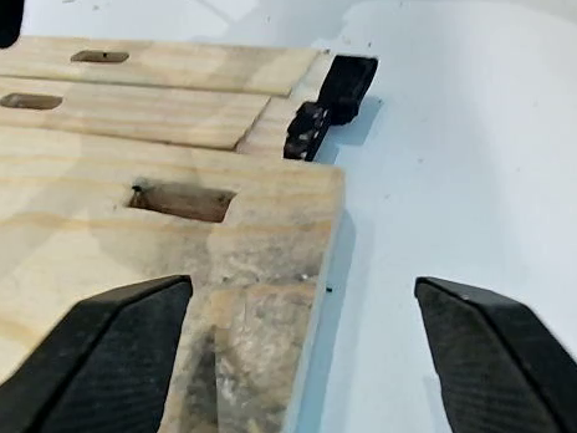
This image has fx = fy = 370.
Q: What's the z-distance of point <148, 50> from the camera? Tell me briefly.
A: The camera sees point <148, 50> at a depth of 23.0 cm.
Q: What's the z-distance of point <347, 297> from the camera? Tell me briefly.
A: The camera sees point <347, 297> at a depth of 13.3 cm.
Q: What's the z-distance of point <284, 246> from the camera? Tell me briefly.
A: The camera sees point <284, 246> at a depth of 11.6 cm.
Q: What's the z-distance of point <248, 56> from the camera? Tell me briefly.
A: The camera sees point <248, 56> at a depth of 21.8 cm.
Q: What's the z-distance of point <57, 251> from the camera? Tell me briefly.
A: The camera sees point <57, 251> at a depth of 12.7 cm.
